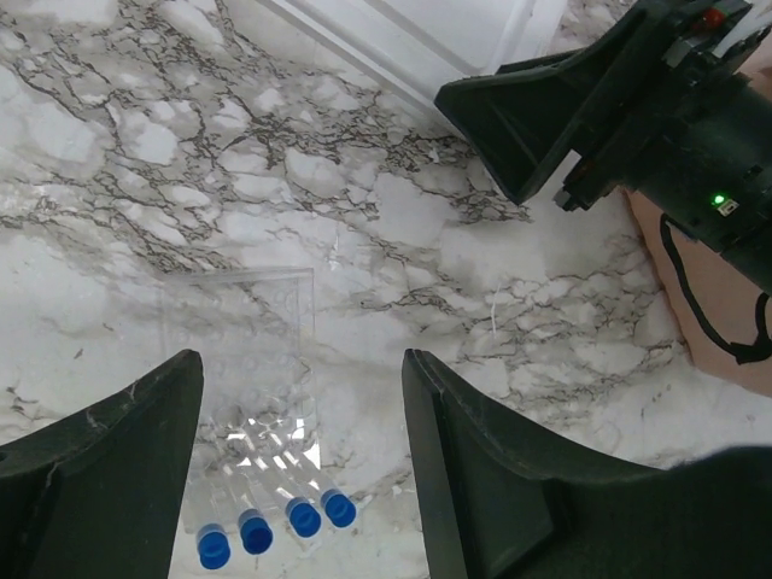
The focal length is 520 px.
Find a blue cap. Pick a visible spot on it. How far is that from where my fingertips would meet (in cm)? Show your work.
Where the fingertips would meet: pixel (305, 361), depth ≈ 14.9 cm
Blue cap: pixel (305, 519), depth ≈ 23.5 cm
Forward = object depth - fingertip depth = 23.5 - 14.9 = 8.6 cm
Right of the fingertips ≈ -0.4 cm
Down from the fingertips ≈ 8.2 cm
Straight-line distance = √(forward² + right² + down²) = √(8.6² + (-0.4)² + 8.2²) = 11.9 cm
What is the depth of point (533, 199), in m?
0.371
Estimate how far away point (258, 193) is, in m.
0.298
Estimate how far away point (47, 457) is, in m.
0.073
